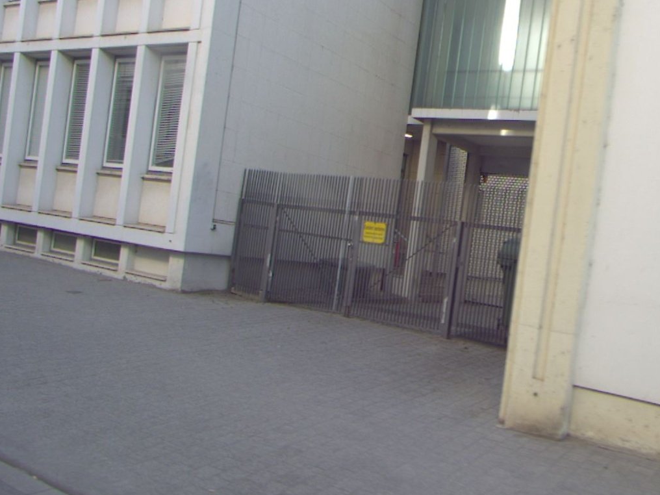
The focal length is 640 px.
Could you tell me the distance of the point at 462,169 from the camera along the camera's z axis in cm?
1764

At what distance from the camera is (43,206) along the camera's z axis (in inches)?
532

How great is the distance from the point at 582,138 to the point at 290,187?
811 cm

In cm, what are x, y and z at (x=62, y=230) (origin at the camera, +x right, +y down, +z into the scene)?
(-479, -29, 1284)

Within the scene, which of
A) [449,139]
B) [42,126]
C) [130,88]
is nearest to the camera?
[130,88]

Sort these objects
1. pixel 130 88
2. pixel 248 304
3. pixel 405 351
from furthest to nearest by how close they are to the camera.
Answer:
pixel 130 88 > pixel 248 304 > pixel 405 351

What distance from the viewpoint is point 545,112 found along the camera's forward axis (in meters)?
5.10

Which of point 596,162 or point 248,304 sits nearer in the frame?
point 596,162

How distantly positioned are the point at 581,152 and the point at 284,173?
802cm

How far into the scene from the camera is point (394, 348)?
8.02m

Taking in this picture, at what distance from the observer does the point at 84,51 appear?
42.2ft

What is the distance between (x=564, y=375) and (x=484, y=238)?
3.88 metres

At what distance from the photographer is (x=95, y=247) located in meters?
12.8

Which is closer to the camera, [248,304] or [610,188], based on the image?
[610,188]

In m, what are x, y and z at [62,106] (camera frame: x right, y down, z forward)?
(-5.03, -2.61, 13.54)

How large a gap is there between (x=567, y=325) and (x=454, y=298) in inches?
155

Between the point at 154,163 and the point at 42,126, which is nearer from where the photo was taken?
the point at 154,163

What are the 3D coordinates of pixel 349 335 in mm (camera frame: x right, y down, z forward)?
(280, 1133, 8621)

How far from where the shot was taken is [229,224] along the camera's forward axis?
1146 cm

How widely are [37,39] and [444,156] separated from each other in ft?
30.6

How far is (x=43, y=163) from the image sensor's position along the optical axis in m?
13.4

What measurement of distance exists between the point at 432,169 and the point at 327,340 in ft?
24.3

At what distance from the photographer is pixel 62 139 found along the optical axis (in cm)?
1359
